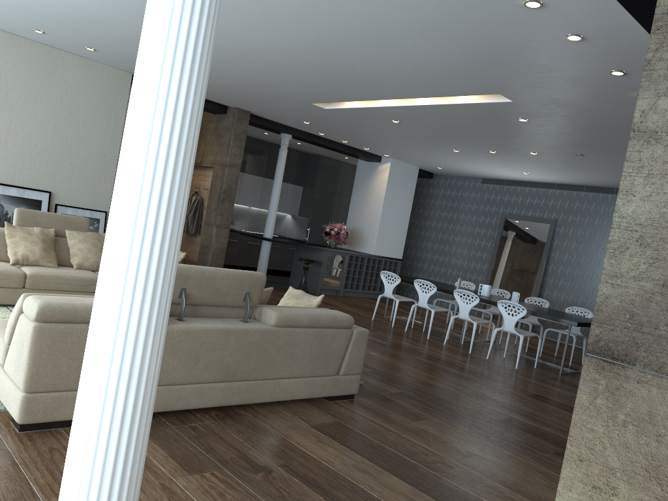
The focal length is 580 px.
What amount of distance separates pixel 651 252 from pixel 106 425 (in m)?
2.24

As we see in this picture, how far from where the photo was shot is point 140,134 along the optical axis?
1.29m

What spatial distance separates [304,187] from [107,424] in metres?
12.9

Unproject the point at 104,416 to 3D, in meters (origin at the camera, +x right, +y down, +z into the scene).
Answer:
(-0.52, 0.38, 1.31)

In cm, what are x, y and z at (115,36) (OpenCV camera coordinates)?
(-243, -237, 643)

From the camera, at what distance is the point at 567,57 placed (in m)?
4.52

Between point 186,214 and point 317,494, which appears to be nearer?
point 317,494

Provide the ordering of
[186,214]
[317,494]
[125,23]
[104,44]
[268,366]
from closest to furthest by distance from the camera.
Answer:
1. [317,494]
2. [268,366]
3. [125,23]
4. [104,44]
5. [186,214]

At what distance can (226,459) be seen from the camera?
3.17 m

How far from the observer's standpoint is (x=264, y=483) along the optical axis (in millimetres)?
2971

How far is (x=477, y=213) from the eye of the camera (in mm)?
12587

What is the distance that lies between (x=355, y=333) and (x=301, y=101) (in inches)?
175

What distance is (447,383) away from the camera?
5.93 meters

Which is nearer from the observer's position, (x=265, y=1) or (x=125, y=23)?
(x=265, y=1)

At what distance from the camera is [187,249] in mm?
10353

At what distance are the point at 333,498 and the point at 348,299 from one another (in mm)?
8629

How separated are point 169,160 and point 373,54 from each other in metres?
4.42

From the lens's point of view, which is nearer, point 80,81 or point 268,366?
point 268,366

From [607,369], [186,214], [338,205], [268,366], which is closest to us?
[607,369]

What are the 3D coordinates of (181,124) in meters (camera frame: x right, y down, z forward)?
(-0.34, -0.29, 1.31)

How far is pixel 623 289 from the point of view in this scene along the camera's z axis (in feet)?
8.35

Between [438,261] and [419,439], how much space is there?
30.7ft

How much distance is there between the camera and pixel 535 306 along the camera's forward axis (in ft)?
29.0
